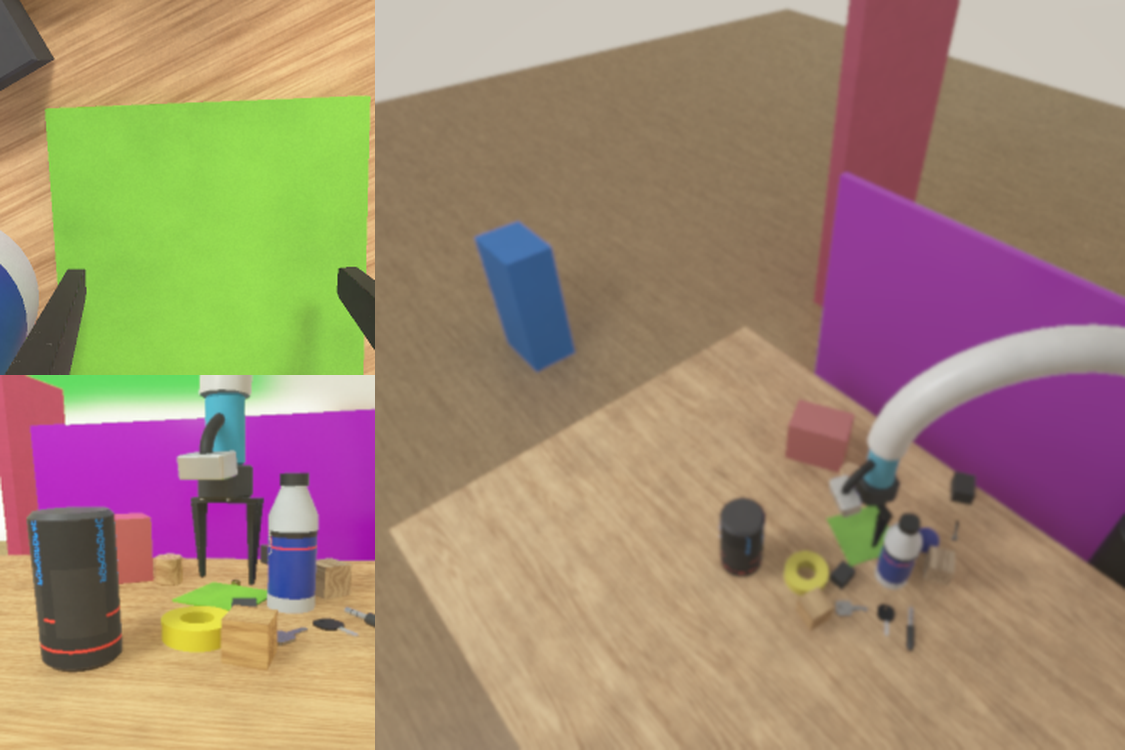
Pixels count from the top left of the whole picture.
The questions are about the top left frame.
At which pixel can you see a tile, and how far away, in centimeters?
(212, 245), 14.8 centimeters

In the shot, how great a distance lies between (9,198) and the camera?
142 mm

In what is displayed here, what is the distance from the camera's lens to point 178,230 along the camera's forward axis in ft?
0.477

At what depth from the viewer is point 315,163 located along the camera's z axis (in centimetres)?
14.3

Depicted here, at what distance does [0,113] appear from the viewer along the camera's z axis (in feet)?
0.443

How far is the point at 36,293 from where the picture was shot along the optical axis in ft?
0.484

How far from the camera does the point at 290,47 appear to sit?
0.136 meters

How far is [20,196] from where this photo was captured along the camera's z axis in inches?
5.59
